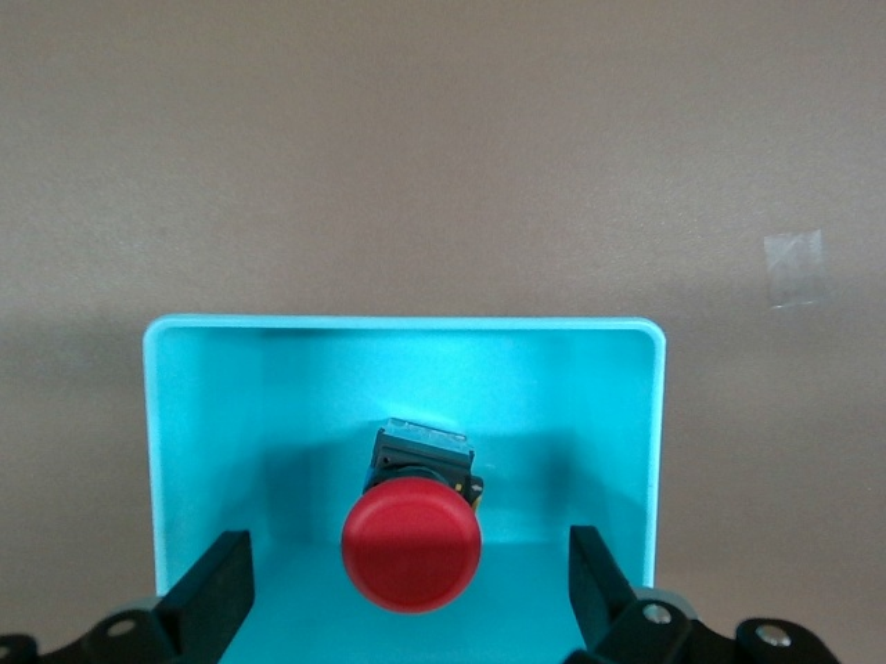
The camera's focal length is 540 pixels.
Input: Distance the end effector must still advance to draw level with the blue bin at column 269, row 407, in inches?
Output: approximately 2 in
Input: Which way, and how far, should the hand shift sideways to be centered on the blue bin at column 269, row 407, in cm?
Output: left by 6 cm
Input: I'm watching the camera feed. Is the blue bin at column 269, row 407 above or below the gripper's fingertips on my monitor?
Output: above
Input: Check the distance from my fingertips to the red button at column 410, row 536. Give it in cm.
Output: approximately 2 cm
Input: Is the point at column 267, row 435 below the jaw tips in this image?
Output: no
